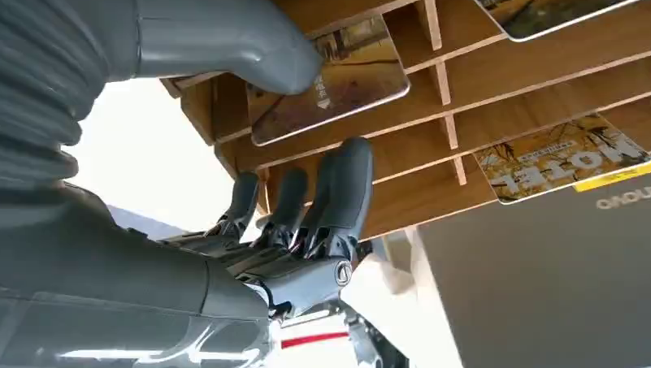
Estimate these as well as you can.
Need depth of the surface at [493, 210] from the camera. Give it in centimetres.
32.5 centimetres.
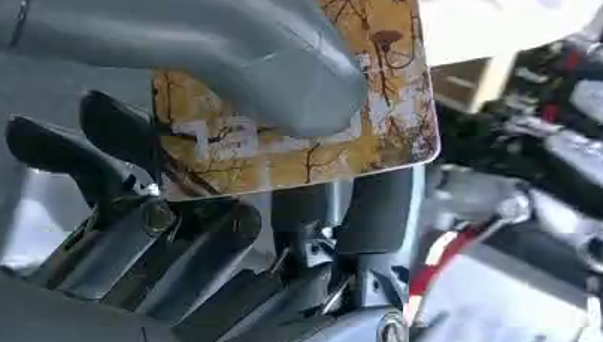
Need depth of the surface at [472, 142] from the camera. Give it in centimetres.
189.3 centimetres.
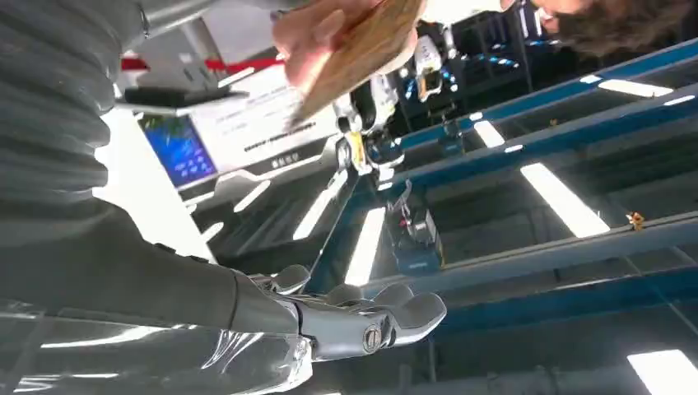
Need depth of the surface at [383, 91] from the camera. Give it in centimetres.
195.5 centimetres.
